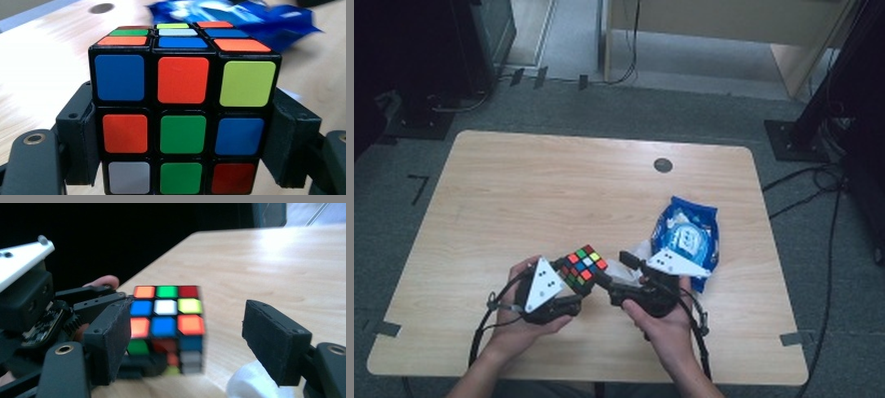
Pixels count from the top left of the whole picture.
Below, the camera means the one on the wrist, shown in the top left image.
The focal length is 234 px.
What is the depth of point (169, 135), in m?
0.080
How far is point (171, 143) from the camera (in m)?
0.081
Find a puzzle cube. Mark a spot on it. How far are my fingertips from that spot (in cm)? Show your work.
Where the fingertips would meet: pixel (171, 94), depth ≈ 11.2 cm
Puzzle cube: pixel (182, 117), depth ≈ 7.7 cm
Ahead = object depth - fingertip depth = 7.7 - 11.2 = -3.5 cm
Right of the fingertips ≈ 0.0 cm
Down from the fingertips ≈ 0.7 cm
Straight-line distance = √(ahead² + right² + down²) = √((-3.5)² + 0.0² + 0.7²) = 3.6 cm
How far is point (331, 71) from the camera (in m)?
0.245
